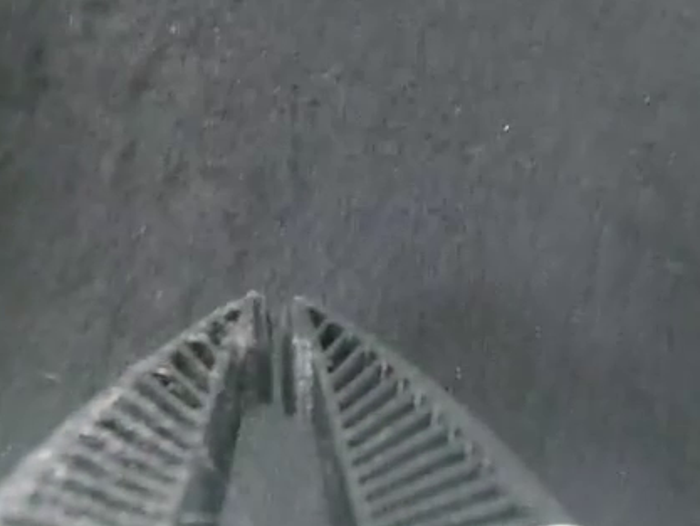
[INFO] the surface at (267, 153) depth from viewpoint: 0.192 m
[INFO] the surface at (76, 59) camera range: 0.189 m
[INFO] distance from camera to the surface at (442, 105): 0.202 m
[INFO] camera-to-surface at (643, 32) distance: 0.215 m
